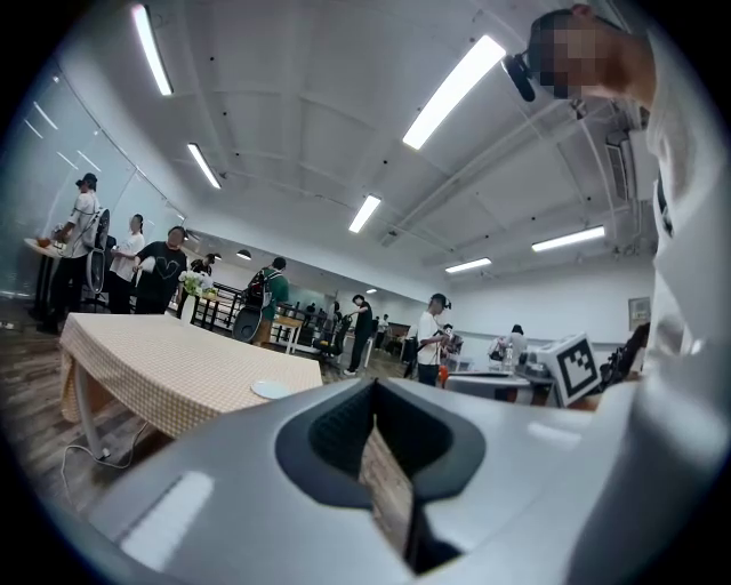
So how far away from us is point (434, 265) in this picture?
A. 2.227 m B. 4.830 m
B.

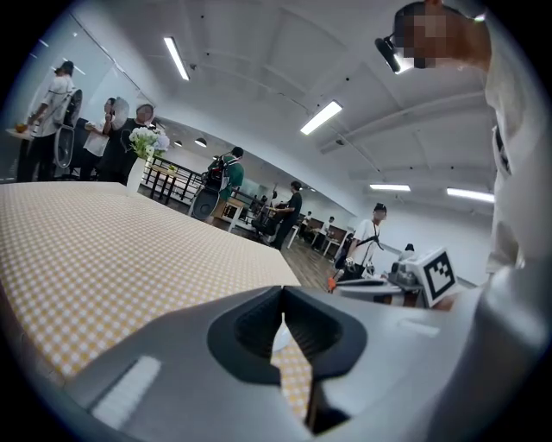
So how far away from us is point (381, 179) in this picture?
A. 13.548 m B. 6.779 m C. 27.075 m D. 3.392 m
D.

